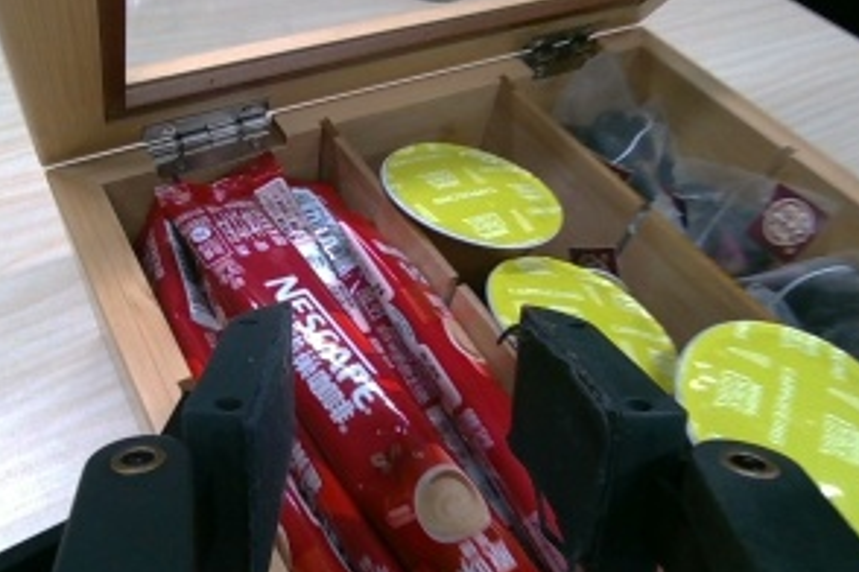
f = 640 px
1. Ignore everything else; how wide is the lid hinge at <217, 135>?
1.3 centimeters
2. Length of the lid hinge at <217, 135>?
3.5 centimeters
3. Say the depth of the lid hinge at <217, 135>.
17.9 centimeters
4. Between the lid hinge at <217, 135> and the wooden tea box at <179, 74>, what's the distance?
2.3 centimeters
